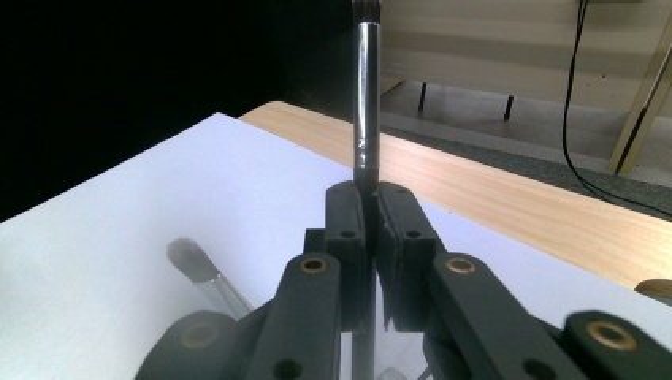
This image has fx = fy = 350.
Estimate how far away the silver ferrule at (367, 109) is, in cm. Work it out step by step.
True size ≈ 3.5 cm
Edge pixels: (367, 22), (367, 168)
Apparent size = 168 - 22 = 146 px
Distance from the camera = focal length × true size / apparent size = 350 × 3.5 / 146 = 8.4 cm
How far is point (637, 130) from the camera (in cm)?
111.5
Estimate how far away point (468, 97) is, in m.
1.859
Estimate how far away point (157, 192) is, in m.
0.383
